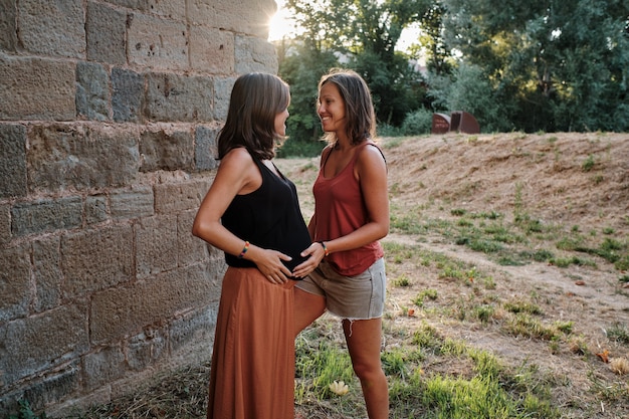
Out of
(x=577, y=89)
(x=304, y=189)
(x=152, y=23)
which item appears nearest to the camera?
(x=152, y=23)

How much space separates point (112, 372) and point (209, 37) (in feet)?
7.57

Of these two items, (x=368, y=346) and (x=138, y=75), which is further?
(x=138, y=75)

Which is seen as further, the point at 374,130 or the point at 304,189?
the point at 304,189

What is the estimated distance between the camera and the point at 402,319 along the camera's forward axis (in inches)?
194

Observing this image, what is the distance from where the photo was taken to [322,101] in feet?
8.59

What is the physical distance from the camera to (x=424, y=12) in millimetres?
29969

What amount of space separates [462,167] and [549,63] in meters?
8.56

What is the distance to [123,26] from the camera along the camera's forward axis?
9.84 feet

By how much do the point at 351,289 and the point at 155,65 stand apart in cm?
189

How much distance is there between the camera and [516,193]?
1025 centimetres

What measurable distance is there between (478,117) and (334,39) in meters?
12.2

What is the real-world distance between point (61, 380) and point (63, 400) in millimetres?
125

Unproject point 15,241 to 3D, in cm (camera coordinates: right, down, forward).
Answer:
(-151, 16, 257)

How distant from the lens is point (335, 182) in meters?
2.57

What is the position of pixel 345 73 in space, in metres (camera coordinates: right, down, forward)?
(0.16, -0.70, 2.62)

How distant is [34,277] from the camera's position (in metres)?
2.65

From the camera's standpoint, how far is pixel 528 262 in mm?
7023

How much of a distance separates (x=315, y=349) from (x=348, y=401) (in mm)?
786

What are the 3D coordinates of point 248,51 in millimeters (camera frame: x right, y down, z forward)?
(-501, -1201, 3865)

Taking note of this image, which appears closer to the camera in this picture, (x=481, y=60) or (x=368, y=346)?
(x=368, y=346)

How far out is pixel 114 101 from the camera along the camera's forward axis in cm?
301

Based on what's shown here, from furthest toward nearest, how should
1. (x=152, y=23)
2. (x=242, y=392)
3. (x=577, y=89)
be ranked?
(x=577, y=89) → (x=152, y=23) → (x=242, y=392)
